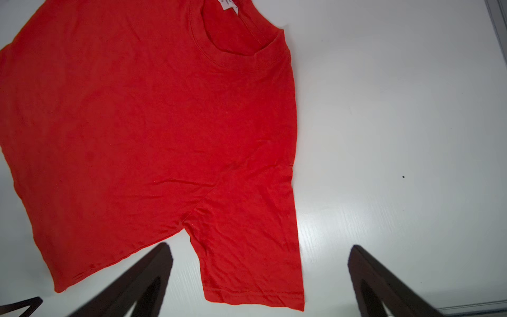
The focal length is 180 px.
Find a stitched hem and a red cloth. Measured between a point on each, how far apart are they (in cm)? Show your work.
Stitched hem: at (270, 298), depth ~ 27.7 cm
Red cloth: at (148, 102), depth ~ 30.2 cm
Offset across the image ~ 35.6 cm
Depth offset = 30.2 - 27.7 = 2.5 cm
Straight-line distance = sqrt(offset across the image**2 + depth offset**2) = sqrt(35.6**2 + 2.5**2) = 35.7 cm
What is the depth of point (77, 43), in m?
0.327
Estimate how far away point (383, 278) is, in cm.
7.1
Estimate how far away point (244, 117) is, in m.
0.267
